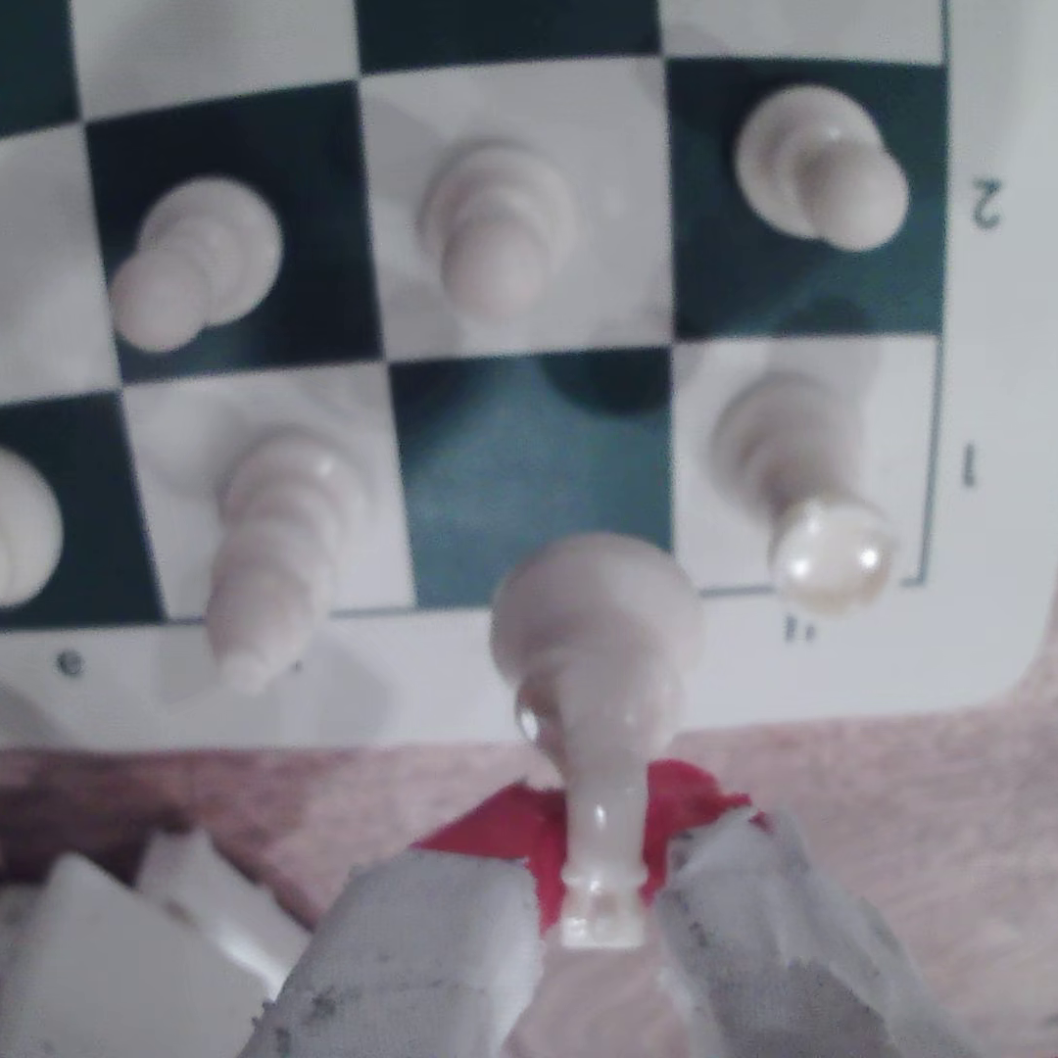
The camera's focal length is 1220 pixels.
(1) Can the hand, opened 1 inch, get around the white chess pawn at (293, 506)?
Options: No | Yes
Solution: Yes
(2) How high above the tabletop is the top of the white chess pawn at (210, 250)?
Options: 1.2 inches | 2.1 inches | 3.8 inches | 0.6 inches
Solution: 1.2 inches
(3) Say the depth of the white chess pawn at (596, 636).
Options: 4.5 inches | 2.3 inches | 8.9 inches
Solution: 4.5 inches
